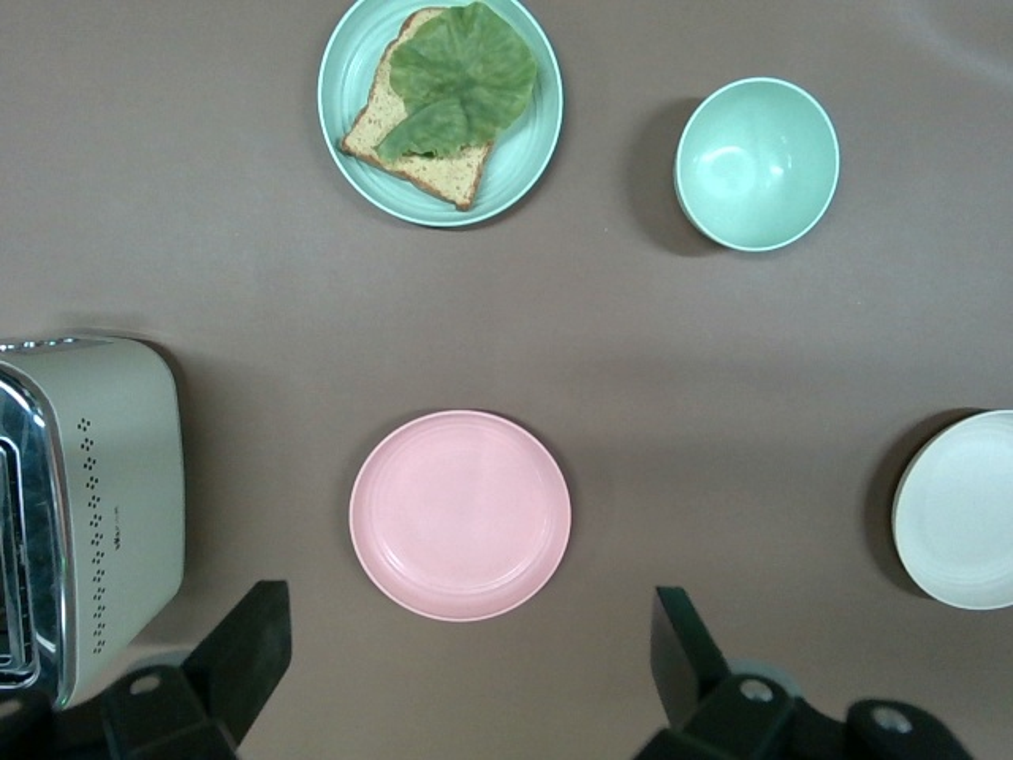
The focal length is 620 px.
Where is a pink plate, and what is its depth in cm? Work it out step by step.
Position in the image: (458, 516)
Edge pixels: (349, 516), (570, 516)
Span in the image = 570 - 349 = 221 px
Real span ≈ 20.2 cm
Distance = focal length · real span / span in the image = 620 · 20.2 / 221 = 56.7 cm
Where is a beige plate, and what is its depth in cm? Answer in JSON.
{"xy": [959, 510], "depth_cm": 58.6}
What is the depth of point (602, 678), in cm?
60.7
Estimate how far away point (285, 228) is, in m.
0.53
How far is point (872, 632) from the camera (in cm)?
61.6
